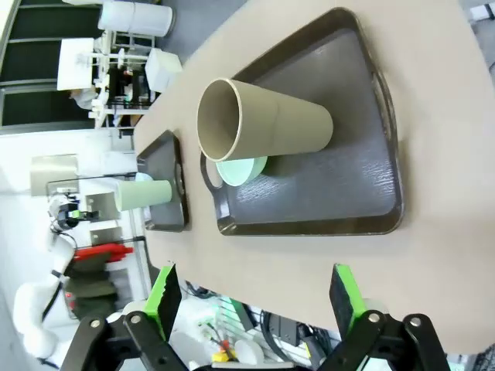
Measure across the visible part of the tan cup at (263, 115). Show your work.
Actual size ≈ 7.3 cm
Opposite edges: (260, 88), (268, 156)
Size in pixels = √((268 - 260)² + (156 - 88)²) = 68 px
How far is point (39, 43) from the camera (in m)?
3.27
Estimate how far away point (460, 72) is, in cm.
21.2
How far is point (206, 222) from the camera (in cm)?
66.4
